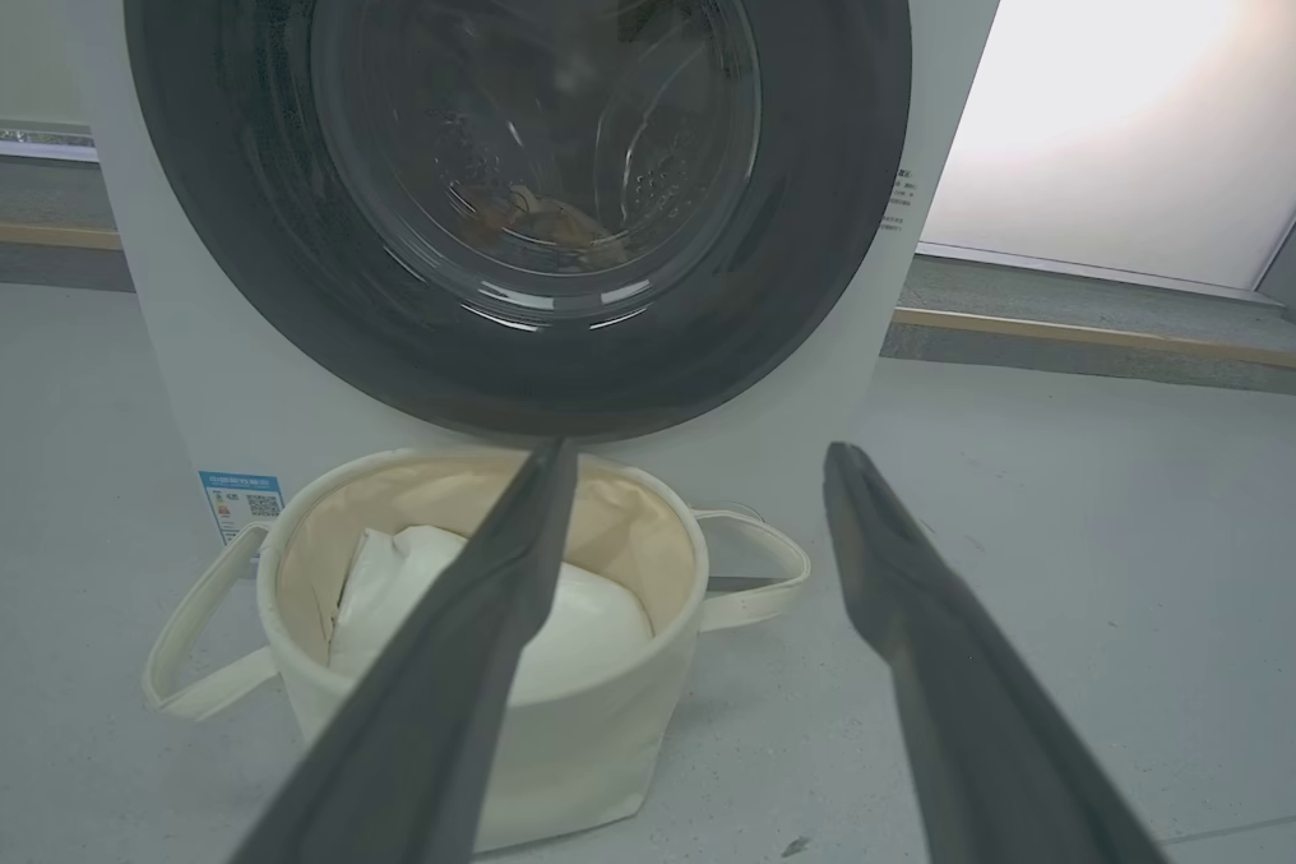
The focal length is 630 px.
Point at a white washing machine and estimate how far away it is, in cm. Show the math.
Position in the image: (523, 179)
Edge pixels: (124, 241), (916, 241)
Apparent size = 916 − 124 = 792 px
Real size ≈ 59.2 cm
Distance from the camera = focal length × real size ÷ apparent size = 630 × 59.2 ÷ 792 = 47.1 cm
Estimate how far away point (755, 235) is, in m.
0.470
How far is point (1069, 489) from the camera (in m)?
1.031
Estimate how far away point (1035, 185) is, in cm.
156.3
